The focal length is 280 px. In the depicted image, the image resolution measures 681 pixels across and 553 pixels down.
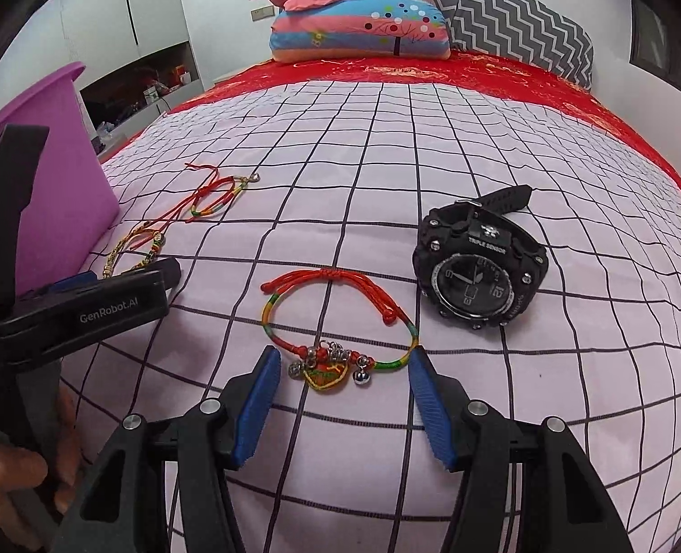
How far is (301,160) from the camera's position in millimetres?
235

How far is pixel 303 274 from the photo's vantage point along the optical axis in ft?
0.494

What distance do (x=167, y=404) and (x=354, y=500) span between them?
100 millimetres

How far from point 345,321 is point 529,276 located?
0.088 meters

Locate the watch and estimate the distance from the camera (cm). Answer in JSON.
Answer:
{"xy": [478, 262], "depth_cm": 10.4}

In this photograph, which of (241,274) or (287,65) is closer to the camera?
(241,274)

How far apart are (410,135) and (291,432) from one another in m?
0.282

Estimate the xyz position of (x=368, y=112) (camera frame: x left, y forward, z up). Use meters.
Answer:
(-0.035, 0.312, 0.213)

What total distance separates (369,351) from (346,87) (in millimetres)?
475

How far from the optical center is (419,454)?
9.0cm

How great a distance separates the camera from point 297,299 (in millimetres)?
142

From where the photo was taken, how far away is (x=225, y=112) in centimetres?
40.9

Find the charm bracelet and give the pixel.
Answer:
[338, 331]

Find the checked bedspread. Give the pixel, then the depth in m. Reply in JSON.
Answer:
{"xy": [433, 140], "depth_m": 0.250}

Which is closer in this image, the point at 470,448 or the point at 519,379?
the point at 470,448

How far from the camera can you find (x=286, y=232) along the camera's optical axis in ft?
0.572

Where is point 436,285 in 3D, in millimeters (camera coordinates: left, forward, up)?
(-45, 124, -4)

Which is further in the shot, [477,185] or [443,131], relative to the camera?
[443,131]

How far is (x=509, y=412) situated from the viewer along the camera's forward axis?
0.313 feet

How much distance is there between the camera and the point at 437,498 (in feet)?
0.250
